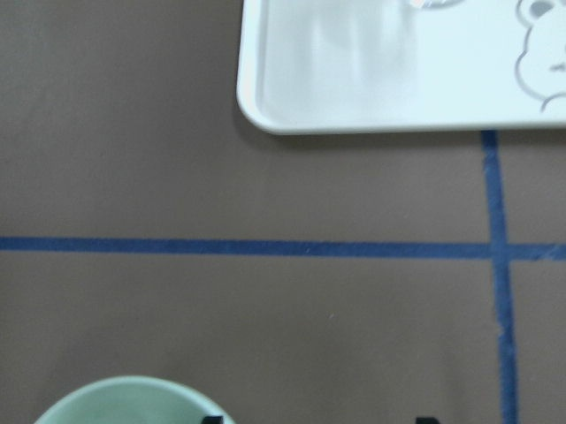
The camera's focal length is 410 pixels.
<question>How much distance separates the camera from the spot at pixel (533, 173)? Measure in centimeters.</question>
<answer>Its depth is about 26.0 centimeters.</answer>
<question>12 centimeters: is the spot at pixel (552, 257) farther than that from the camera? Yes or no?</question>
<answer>Yes</answer>
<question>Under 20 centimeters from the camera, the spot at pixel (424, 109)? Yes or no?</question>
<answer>No</answer>
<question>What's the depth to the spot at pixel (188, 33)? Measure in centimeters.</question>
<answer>I'd estimate 32.5 centimeters.</answer>
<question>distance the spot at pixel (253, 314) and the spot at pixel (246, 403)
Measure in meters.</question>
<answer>Around 0.054 meters, point to point.</answer>
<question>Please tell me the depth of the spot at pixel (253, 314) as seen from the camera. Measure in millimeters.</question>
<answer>267 millimeters from the camera.</answer>
